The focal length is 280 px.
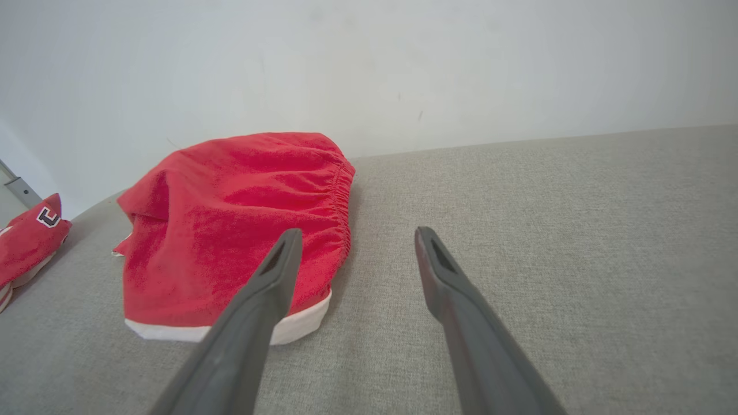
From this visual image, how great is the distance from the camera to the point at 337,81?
468mm

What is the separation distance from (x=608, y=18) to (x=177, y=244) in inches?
20.73

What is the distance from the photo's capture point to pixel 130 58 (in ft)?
1.715

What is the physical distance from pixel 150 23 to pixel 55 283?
47.4 centimetres

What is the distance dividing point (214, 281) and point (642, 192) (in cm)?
29.2

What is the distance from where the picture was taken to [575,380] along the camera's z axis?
0.119 metres

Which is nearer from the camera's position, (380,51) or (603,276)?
(603,276)

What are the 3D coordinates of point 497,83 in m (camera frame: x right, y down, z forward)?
(0.186, -0.219, 0.416)

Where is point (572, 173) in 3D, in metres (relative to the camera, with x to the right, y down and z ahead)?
(0.168, -0.048, 0.236)

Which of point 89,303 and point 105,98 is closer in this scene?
point 89,303

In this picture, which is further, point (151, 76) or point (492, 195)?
point (151, 76)

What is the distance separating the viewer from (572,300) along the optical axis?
5.74 inches

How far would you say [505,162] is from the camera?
0.277 meters

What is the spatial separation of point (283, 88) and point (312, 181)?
14.04 inches

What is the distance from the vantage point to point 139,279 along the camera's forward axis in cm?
16.2

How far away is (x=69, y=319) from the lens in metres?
0.228

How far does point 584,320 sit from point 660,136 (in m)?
0.256

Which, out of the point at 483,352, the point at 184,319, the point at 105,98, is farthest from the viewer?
the point at 105,98

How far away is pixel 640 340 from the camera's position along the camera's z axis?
0.124 metres

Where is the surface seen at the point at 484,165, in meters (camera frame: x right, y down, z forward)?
(0.112, -0.066, 0.281)

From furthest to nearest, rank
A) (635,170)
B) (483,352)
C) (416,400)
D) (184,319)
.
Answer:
1. (635,170)
2. (184,319)
3. (416,400)
4. (483,352)

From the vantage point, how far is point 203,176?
194 mm

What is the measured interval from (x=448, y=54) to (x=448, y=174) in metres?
0.245
